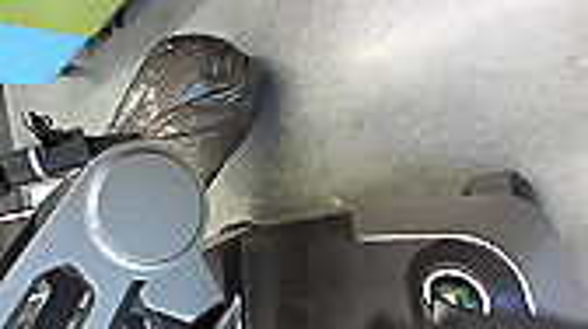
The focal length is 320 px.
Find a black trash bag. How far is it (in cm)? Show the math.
Position in the image: (187, 103)
Edge pixels: (141, 72), (246, 128)
Size in pixels = sqrt((246 - 141)^2 + (128 - 72)^2) = 119 px
True size: about 22.6 cm
Distance from the camera = focal length * true size / size in pixels = 320 * 22.6 / 119 = 60.8 cm
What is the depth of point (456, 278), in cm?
27.6
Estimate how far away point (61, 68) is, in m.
1.366
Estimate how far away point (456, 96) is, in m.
0.520
